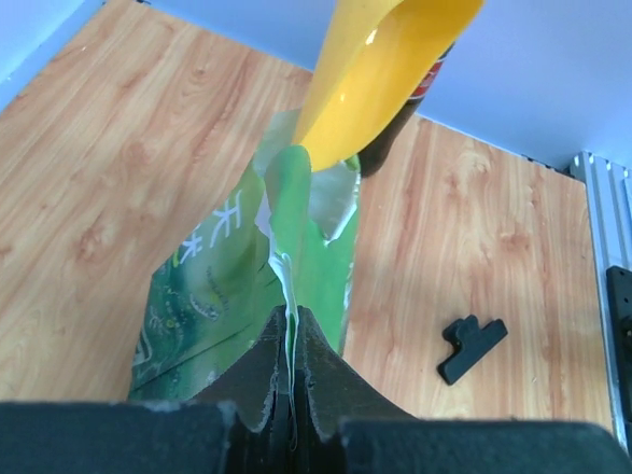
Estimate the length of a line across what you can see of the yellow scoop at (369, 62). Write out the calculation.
True span ~ 4.7 cm
Edge pixels: (328, 29), (410, 95)
Apparent span = sqrt((410 - 328)**2 + (95 - 29)**2) = 105 px
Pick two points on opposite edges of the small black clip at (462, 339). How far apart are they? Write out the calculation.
True span ~ 4.4 cm
Edge pixels: (450, 325), (480, 358)
Apparent span = sqrt((480 - 450)**2 + (358 - 325)**2) = 45 px
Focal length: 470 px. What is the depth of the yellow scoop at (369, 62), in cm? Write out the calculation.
Depth = focal length * true span / apparent span = 470 * 4.7 / 105 = 21.0 cm
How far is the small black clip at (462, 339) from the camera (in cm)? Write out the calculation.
Depth = focal length * true span / apparent span = 470 * 4.4 / 45 = 46.0 cm
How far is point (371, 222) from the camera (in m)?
0.53
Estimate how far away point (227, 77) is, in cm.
59.1
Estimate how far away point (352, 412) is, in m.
0.07
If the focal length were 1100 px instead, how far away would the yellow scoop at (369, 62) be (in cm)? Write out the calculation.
Depth = focal length * true span / apparent span = 1100 * 4.7 / 105 = 49.2 cm
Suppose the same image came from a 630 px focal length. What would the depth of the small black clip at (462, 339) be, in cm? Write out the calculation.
Depth = focal length * true span / apparent span = 630 * 4.4 / 45 = 61.6 cm
